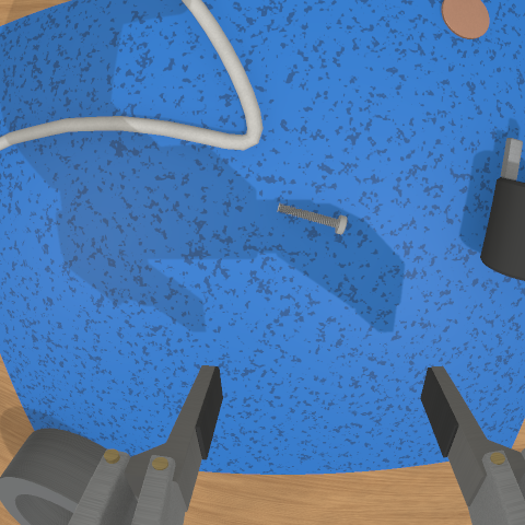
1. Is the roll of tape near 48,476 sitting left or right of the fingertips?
Left.
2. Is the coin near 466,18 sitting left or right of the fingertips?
Right.
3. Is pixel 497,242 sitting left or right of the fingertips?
Right.
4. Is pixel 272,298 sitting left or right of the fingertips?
Left.
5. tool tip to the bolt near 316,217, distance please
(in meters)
0.066m.
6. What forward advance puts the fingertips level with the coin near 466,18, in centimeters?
3.6cm.
